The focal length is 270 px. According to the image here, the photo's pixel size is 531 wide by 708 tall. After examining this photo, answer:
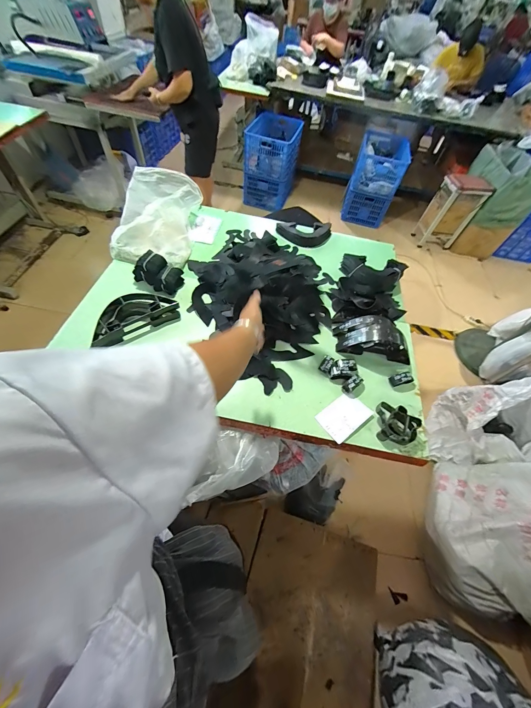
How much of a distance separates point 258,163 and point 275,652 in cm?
315.1

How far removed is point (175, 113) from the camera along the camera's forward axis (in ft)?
5.476

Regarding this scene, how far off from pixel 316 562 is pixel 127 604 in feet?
4.126

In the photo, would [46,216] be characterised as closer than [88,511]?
No

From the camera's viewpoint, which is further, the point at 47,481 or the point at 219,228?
the point at 219,228

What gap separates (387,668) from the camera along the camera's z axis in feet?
3.237

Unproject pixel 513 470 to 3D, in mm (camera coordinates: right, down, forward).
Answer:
(1051, 494, 1149)

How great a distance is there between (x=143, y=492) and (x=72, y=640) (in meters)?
0.069

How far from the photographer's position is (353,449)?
0.791m

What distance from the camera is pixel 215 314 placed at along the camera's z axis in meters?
0.977

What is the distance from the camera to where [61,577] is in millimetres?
127

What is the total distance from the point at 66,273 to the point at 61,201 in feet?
1.681

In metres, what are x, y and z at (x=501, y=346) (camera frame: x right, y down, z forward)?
(1.527, -0.049, 1.756)

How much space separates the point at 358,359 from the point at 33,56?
1.976 m

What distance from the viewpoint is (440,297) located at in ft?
7.637

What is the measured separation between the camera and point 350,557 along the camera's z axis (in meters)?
1.147

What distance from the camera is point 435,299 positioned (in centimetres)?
230.6

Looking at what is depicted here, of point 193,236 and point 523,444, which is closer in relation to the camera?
point 193,236

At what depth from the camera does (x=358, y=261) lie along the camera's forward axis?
3.778 ft

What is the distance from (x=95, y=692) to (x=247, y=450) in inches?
26.13

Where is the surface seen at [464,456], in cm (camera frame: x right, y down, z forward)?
(104.8, 54.2, 143.0)

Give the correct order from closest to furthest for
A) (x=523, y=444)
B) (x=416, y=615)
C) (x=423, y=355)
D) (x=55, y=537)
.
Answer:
1. (x=55, y=537)
2. (x=416, y=615)
3. (x=523, y=444)
4. (x=423, y=355)

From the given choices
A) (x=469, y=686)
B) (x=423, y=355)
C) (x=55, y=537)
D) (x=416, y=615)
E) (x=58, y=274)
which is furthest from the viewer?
(x=58, y=274)
